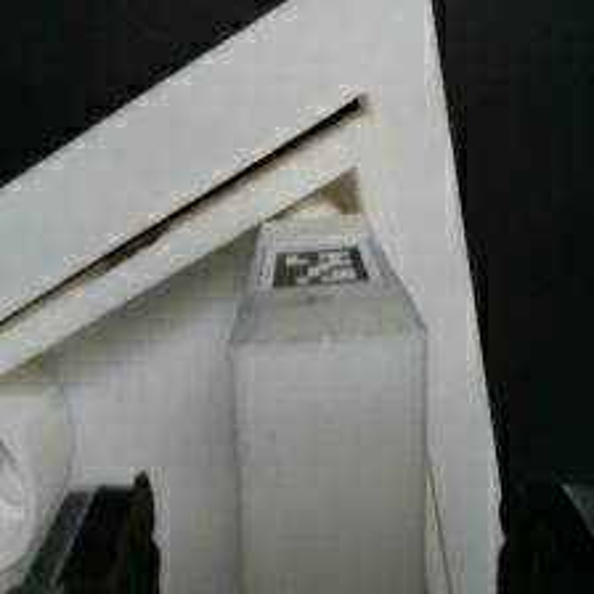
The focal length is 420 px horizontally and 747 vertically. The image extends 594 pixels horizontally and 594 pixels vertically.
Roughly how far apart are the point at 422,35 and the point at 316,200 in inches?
1.60

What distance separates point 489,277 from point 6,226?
162 millimetres

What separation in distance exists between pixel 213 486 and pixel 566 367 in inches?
5.52

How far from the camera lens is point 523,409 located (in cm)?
16.5

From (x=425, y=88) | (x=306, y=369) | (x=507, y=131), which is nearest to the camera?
(x=306, y=369)

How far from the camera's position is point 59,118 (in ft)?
0.49

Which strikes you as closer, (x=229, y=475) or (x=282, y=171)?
(x=282, y=171)

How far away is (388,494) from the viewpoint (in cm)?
6.8

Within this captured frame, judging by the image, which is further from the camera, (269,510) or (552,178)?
(552,178)

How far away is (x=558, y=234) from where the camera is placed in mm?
154

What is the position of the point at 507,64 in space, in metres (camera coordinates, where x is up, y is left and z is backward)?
(0.044, -0.071, -0.146)

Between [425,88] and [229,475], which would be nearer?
[425,88]

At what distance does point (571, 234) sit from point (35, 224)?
181 millimetres

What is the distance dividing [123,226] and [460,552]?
124mm

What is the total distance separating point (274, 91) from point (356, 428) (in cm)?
7.2

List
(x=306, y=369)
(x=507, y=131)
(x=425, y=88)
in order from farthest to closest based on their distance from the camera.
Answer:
(x=507, y=131), (x=425, y=88), (x=306, y=369)

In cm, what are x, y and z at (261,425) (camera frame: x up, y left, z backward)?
(-1.2, 0.6, -6.6)

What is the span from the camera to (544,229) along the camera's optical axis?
0.15m

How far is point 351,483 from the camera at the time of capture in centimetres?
6.7

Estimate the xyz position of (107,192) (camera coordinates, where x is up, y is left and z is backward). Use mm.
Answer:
(17, 58, -125)

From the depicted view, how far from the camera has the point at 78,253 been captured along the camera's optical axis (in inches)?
5.03

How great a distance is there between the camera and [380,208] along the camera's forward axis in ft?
0.41

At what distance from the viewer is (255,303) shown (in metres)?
0.08
